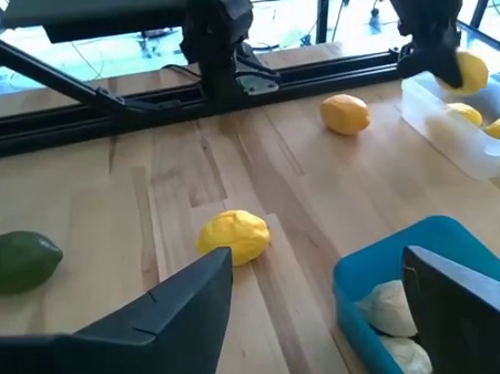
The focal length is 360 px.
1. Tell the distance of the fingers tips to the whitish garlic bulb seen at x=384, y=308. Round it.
19 cm
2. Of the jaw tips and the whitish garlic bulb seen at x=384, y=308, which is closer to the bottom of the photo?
the whitish garlic bulb seen at x=384, y=308
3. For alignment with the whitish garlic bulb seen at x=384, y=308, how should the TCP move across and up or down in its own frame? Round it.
6 cm right, then 12 cm down
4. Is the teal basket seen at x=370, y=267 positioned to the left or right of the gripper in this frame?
right
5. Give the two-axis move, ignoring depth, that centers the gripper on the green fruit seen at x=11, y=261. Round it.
25 cm left, then 10 cm down
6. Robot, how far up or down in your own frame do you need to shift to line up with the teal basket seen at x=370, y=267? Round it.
10 cm down
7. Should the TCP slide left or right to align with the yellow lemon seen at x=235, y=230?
left
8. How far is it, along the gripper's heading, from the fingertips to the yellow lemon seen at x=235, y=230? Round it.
20 cm
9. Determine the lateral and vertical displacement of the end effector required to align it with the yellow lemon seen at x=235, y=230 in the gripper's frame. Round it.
6 cm left, then 9 cm down
